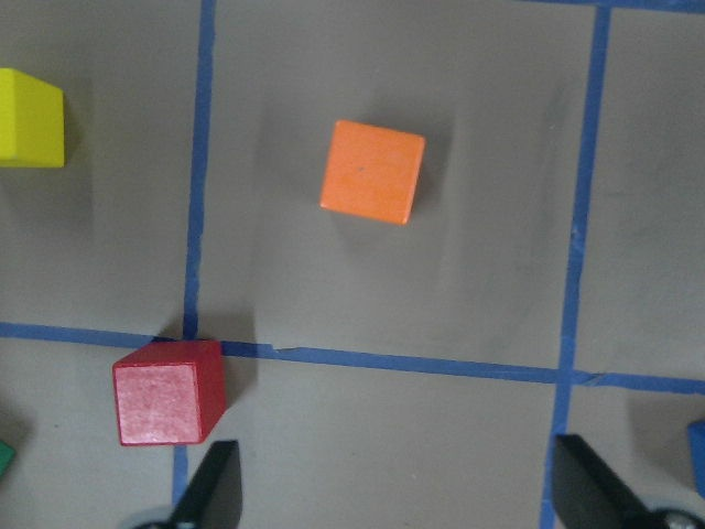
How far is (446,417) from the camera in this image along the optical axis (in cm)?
33.6

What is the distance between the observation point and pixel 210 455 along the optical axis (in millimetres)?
135

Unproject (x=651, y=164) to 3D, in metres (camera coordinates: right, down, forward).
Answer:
(0.186, -0.062, 0.320)

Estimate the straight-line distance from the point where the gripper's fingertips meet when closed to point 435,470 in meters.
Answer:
0.200

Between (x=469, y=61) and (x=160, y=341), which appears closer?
(x=469, y=61)

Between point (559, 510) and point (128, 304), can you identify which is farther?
point (128, 304)

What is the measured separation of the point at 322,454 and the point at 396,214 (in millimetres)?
172

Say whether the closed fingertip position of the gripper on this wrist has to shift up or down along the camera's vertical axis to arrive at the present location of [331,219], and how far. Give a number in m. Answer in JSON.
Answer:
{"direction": "up", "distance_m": 0.086}

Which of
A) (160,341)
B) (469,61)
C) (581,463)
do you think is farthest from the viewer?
(160,341)

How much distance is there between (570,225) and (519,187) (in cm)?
4.0

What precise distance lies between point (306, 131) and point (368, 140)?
0.063 meters

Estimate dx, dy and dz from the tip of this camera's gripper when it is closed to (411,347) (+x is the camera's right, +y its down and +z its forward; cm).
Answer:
(2.5, -0.4, 17.3)

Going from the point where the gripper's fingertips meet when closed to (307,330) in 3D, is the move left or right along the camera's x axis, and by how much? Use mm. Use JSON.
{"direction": "left", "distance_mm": 42}

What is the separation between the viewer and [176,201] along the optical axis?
0.328 metres

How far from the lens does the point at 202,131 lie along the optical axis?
32.4cm

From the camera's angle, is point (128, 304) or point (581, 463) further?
point (128, 304)

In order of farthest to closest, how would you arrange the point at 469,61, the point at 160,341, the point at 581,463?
the point at 160,341
the point at 469,61
the point at 581,463

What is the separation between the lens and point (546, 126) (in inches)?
12.56

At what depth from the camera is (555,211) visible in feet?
1.061

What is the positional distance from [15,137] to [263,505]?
0.271m

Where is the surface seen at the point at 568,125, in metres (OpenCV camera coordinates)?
(0.133, -0.087, 0.319)

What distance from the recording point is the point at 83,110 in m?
0.323

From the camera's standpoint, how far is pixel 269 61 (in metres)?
0.320

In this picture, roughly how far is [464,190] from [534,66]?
0.284ft

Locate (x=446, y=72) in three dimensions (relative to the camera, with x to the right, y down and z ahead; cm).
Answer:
(5.7, -11.9, 31.8)

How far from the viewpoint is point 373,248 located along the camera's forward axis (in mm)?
328

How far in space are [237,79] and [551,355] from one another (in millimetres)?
266
